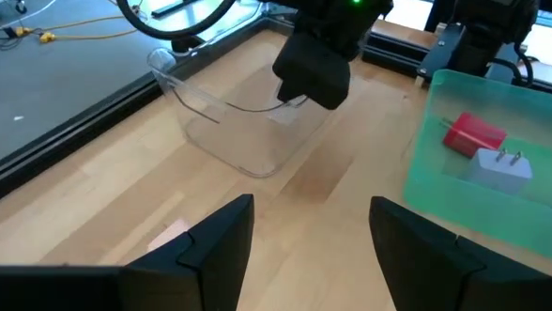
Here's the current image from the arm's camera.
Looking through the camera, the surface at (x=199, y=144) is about 37.6 cm away.
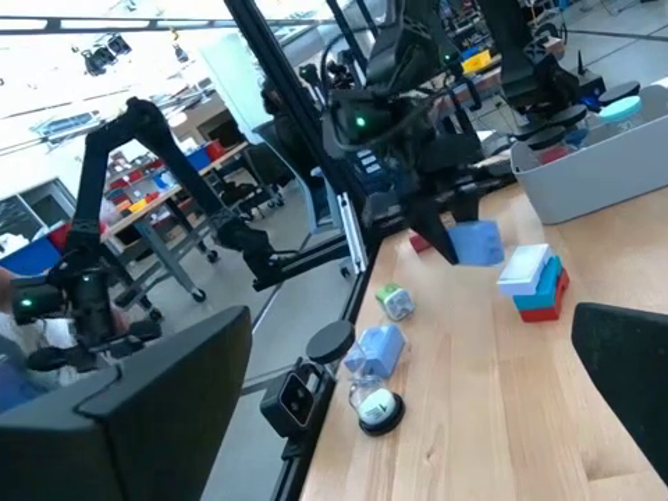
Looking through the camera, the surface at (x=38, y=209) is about 420.2 cm away.
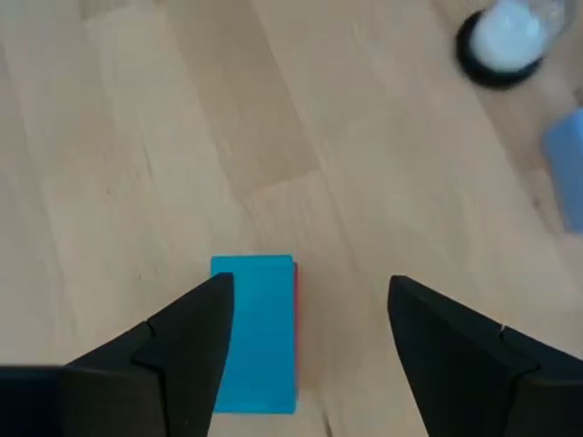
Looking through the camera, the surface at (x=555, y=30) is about 20.2 cm away.
